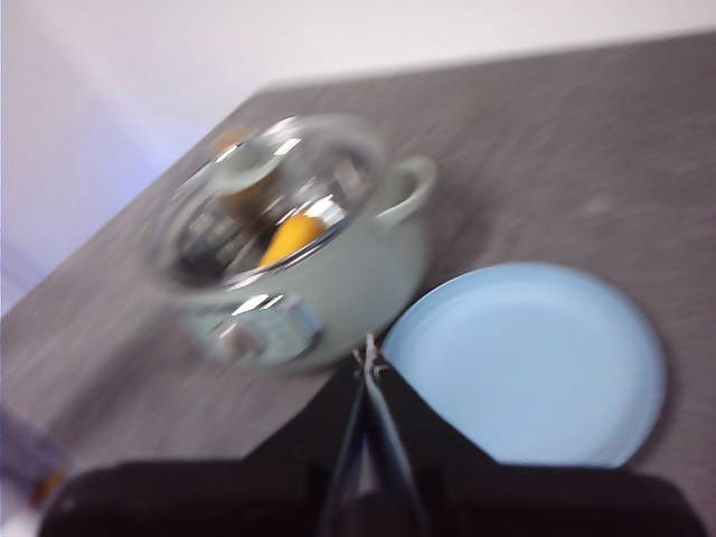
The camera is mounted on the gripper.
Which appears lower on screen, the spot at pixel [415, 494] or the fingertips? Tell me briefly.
In the image, the spot at pixel [415, 494] appears lower than the fingertips.
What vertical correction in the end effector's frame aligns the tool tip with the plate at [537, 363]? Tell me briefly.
You'd move 13.3 cm down.
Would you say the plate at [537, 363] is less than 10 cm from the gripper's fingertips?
No.
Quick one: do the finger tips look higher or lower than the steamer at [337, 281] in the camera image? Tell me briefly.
The finger tips are lower in the camera image.
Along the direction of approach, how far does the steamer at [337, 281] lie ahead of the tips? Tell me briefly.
24.1 cm.
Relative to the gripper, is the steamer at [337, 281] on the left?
Yes.
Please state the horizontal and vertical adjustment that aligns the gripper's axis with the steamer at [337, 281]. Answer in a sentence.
The gripper should go 2.2 cm to the left and 7.8 cm down.
